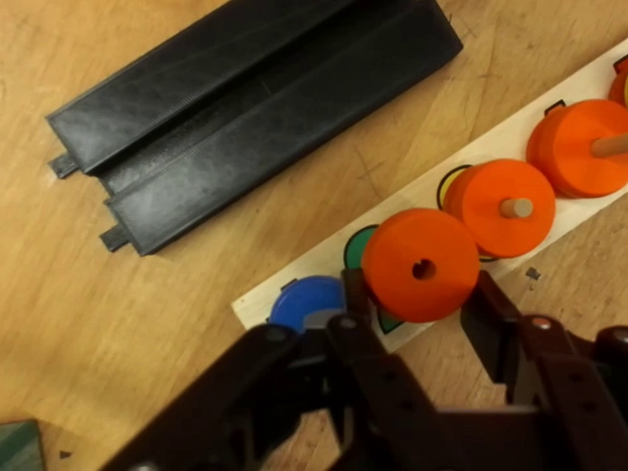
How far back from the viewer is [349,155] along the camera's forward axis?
20.0cm

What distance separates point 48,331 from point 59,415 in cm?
3.5

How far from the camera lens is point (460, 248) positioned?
0.151 metres

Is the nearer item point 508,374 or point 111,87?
point 508,374

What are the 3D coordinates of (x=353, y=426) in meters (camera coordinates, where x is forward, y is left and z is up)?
(0.101, -0.008, -0.041)

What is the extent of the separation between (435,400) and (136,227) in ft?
0.466

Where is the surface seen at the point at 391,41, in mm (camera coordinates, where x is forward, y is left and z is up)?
(186, -30, 75)

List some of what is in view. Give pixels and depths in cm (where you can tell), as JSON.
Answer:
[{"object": "wooden platform", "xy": [321, 252], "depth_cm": 19.1}, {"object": "blue disc", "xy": [301, 297], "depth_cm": 17.1}, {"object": "orange ring", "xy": [409, 245]}, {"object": "black grooved rectangle", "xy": [256, 111], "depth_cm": 18.4}]

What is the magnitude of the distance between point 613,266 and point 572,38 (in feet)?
0.329

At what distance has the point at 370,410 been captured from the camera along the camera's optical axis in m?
0.087

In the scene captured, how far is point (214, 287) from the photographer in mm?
198

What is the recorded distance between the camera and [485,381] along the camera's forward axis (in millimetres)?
205

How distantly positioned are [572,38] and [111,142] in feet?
0.636

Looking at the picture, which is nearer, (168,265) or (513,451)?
(513,451)

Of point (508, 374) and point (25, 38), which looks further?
point (25, 38)

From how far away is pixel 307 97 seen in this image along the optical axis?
0.607ft

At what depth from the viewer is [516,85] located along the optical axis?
0.202m

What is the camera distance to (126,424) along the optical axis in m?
0.198
